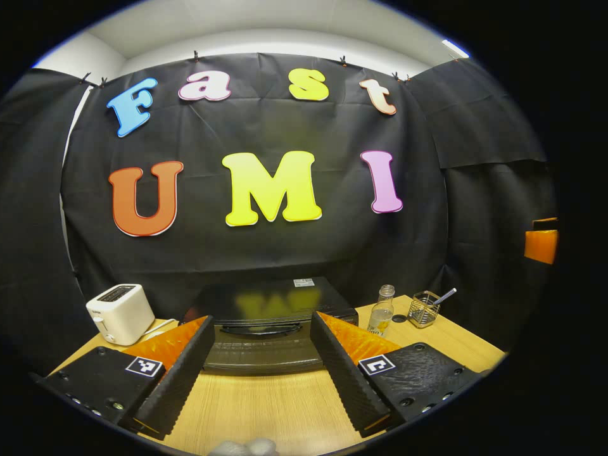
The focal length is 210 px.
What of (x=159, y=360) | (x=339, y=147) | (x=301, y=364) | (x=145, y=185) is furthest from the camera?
(x=339, y=147)

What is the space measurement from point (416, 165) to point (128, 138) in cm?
127.0

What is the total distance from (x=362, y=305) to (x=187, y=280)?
2.243 feet

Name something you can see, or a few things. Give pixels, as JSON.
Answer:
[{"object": "table", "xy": [266, 405]}]

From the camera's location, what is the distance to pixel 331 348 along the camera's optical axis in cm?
9.8

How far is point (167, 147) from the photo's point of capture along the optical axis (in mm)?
562

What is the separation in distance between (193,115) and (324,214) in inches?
26.20

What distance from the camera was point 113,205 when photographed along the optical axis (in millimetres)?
491

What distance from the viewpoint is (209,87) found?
1.923 ft

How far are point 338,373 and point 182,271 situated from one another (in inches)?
25.90

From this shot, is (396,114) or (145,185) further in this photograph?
(396,114)

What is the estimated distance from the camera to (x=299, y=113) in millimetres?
701

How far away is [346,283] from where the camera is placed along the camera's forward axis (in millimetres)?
737

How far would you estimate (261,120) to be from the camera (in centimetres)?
66.0

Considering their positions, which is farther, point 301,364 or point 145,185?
point 145,185

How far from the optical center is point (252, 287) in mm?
453

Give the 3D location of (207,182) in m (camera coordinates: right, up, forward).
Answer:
(-0.318, 0.177, 0.608)

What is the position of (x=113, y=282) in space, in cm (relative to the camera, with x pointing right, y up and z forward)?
(-70.6, -23.8, 48.5)
